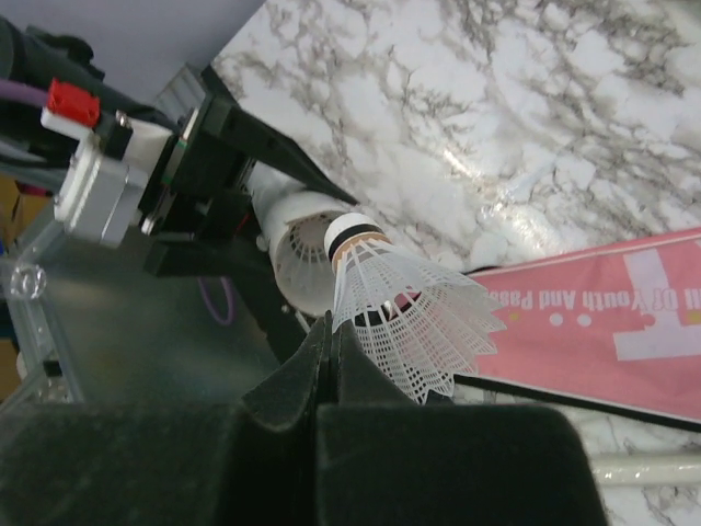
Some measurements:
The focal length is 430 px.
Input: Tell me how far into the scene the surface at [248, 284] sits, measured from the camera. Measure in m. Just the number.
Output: 0.609
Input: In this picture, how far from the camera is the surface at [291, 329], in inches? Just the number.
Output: 22.4
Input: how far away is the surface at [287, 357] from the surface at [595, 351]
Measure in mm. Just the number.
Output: 356
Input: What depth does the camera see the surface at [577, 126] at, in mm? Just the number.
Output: 463
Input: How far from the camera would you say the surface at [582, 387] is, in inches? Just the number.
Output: 15.4
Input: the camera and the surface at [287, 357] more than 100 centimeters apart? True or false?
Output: False
